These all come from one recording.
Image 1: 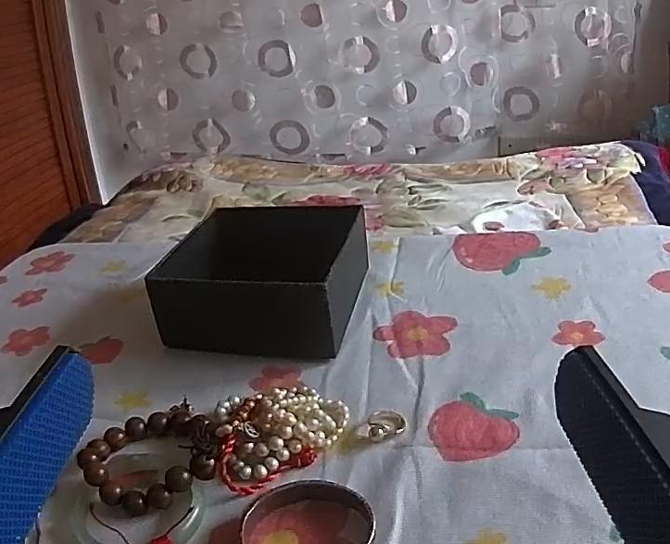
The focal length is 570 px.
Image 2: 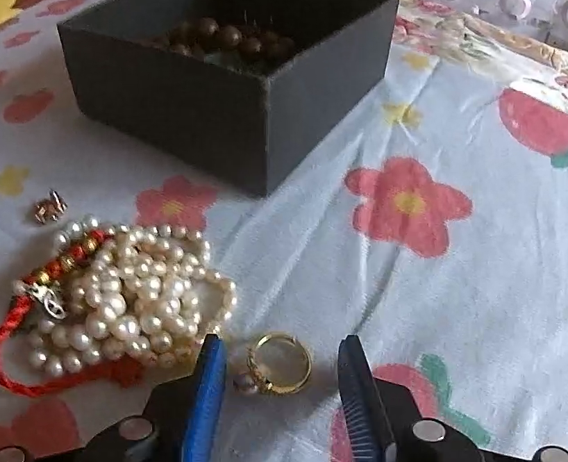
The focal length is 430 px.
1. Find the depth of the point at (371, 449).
It's 7.5 centimeters away.
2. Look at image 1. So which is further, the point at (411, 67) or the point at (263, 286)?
That would be the point at (411, 67).
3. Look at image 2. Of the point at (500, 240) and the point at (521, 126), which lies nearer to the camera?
Going with the point at (500, 240).
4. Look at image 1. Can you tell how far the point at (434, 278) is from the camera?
Approximately 44.5 centimeters.
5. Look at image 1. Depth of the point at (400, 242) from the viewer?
It's about 50.5 centimeters away.
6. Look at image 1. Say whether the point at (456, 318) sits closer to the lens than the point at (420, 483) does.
no
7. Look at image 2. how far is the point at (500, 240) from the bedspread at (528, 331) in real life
Around 4.4 centimeters.
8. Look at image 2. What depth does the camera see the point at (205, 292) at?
Somewhere near 14.2 centimeters.
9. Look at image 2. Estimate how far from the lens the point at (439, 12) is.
Roughly 107.1 centimeters.
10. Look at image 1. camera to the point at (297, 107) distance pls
The camera is 219.4 centimeters from the point at (297, 107).
